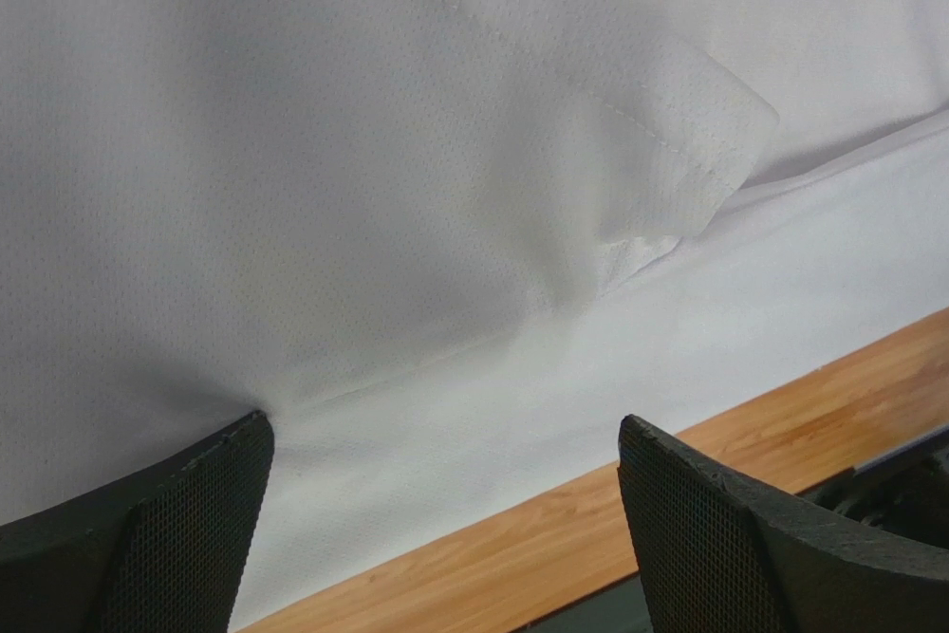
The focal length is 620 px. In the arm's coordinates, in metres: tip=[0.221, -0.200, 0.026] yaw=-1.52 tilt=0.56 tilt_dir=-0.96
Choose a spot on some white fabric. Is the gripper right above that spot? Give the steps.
White fabric: at (201, 210)
Spot straight below the gripper: (401, 375)
Gap right in the image ≈ -0.041 m
Gap up in the image ≈ 0.054 m
Image right, in the arm's axes = (cos(yaw), sin(yaw)) = (cos(-1.52), sin(-1.52)) = (0.051, -0.999)
Image up, in the arm's axes = (-sin(yaw), cos(yaw)) = (0.999, 0.051)
Move = gap right × image right + gap up × image up = -0.041 × (0.051, -0.999) + 0.054 × (0.999, 0.051) = (0.052, 0.044) m
Goal = tip + move = (0.221, -0.200) + (0.052, 0.044) = (0.273, -0.156) m
Distance to move = √(0.052² + 0.044²) = 0.068 m
Lined up (within 0.02 m)? 0.068 ≥ 0.02, so no
